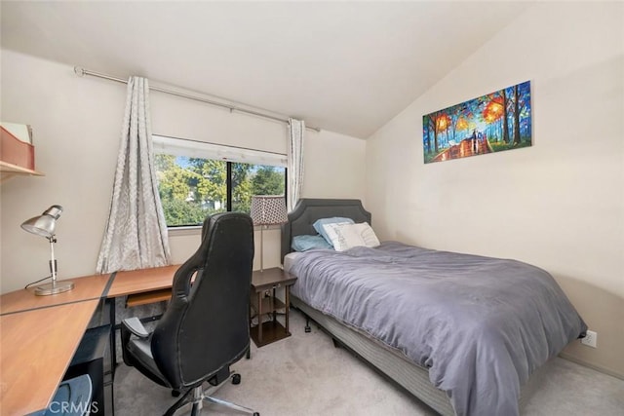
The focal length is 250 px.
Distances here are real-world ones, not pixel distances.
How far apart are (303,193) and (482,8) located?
2547 millimetres

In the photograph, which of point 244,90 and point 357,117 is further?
point 357,117

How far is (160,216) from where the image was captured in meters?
2.18

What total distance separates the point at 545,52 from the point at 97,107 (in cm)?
391

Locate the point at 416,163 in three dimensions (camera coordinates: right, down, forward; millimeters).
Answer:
(1394, -597, 3287)

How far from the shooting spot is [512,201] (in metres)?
2.43

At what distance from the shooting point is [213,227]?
1.12m

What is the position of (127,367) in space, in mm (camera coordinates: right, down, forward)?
(-1415, 1225, 1893)

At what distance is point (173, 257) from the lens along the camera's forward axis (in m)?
2.40

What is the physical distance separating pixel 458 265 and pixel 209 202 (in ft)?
8.26

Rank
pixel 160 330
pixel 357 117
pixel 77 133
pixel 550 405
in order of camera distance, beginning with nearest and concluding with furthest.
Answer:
1. pixel 160 330
2. pixel 550 405
3. pixel 77 133
4. pixel 357 117

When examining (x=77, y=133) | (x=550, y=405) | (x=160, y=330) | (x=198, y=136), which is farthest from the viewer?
(x=198, y=136)

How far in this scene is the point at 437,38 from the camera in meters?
2.39

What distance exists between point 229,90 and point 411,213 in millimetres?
2675

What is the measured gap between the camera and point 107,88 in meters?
2.07

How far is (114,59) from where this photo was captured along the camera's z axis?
193 centimetres

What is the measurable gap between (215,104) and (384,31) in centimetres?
177

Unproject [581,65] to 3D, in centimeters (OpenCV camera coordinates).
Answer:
(222, -117, 203)

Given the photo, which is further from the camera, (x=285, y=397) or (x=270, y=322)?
(x=270, y=322)

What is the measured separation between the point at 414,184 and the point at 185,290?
3.02m

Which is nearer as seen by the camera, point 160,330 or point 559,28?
point 160,330

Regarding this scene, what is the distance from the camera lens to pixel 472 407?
3.68ft

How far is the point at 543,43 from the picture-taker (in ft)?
7.30
